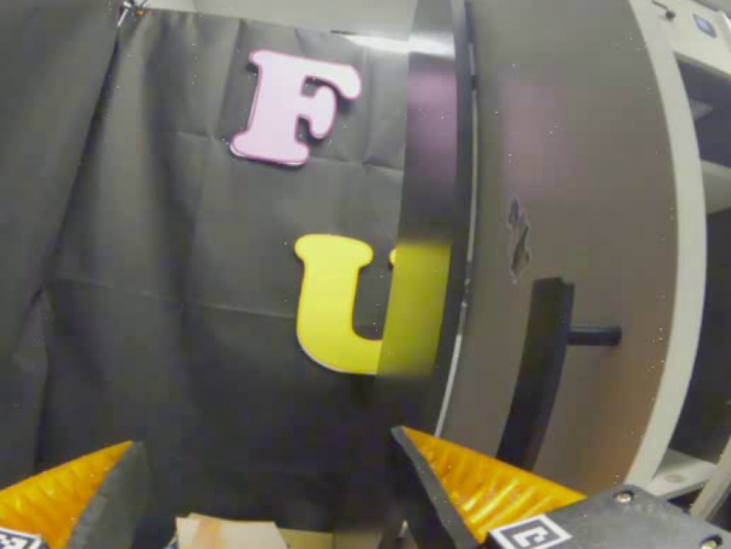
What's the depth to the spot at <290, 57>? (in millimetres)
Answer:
approximately 1131 millimetres
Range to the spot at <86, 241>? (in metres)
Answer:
approximately 0.895 metres
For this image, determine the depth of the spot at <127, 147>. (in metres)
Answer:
approximately 0.966 metres
